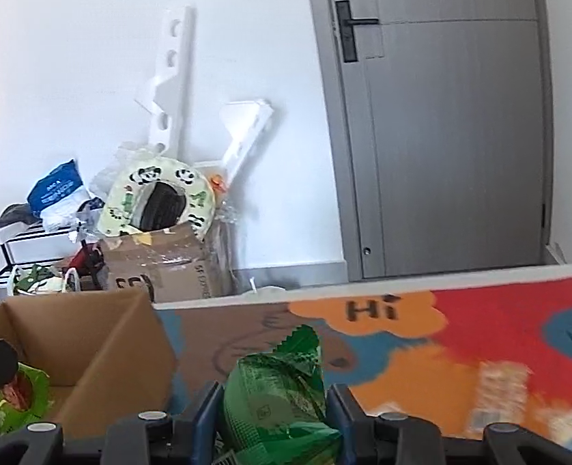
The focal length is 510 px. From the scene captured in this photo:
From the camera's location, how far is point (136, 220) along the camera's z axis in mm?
1718

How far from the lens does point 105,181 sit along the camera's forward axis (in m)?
1.694

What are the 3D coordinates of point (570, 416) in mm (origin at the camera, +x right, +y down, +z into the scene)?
(190, 118, 285)

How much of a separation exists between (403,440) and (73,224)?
1871 millimetres

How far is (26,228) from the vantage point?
6.567 ft

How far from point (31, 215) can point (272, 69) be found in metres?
1.174

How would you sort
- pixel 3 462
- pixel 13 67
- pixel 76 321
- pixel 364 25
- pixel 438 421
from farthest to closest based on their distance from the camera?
pixel 13 67
pixel 364 25
pixel 76 321
pixel 438 421
pixel 3 462

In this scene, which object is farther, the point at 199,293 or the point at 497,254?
the point at 497,254

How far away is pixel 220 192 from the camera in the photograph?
5.636ft

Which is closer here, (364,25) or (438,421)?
(438,421)

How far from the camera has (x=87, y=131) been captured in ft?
6.389

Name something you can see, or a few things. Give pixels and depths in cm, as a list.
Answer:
- colourful printed table mat (463, 341): 42.8 cm
- crumpled dark-green foil snack packet (276, 416): 11.6 cm

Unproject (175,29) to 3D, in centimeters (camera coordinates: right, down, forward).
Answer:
(-40.1, -75.4, 174.9)

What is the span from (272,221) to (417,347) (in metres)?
1.597

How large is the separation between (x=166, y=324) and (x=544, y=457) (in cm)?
49.7

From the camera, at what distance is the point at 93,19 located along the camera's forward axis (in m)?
1.777

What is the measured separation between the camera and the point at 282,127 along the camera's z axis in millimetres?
1871

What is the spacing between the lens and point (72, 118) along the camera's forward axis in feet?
6.335
